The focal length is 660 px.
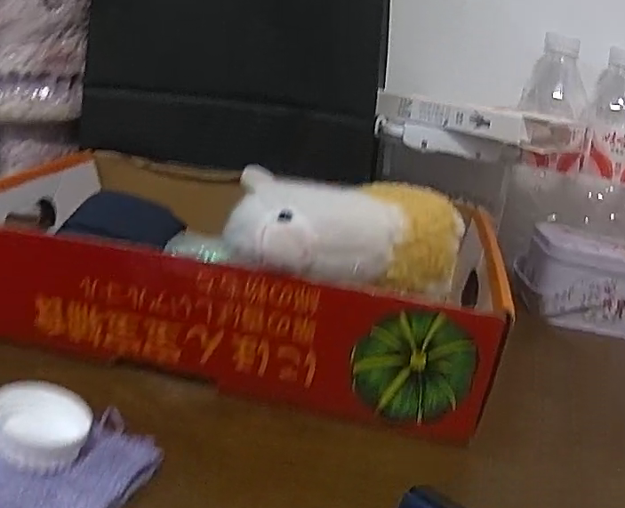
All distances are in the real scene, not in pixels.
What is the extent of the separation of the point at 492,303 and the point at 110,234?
0.751 feet

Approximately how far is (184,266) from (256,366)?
60 mm

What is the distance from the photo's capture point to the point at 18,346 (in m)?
0.343

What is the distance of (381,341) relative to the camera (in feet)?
0.990

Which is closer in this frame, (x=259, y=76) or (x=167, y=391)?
(x=167, y=391)

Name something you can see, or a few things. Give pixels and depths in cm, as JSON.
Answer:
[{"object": "purple knitted cloth", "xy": [41, 483], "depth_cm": 22.1}, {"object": "tin", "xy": [587, 278], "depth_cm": 48.2}, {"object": "red cardboard box", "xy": [209, 334], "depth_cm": 31.9}, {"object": "white cap", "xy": [38, 423], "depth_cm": 23.4}, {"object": "dark blue case", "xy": [116, 218], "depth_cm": 41.3}]

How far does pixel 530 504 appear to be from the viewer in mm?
272

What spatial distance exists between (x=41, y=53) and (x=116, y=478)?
432mm

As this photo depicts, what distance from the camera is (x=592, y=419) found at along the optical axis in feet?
1.167

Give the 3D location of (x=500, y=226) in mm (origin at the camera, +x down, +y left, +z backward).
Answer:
(-25, -156, -535)

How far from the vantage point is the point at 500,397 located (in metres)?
0.368

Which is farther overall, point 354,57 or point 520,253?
point 520,253

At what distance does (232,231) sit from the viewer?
32.0 centimetres

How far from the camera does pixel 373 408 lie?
314mm

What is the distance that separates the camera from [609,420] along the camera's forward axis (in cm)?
35.7

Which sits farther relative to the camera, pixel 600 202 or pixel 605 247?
pixel 600 202

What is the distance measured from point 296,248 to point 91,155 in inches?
12.28

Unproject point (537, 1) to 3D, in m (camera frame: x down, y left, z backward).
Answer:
(-0.237, -0.217, -0.564)
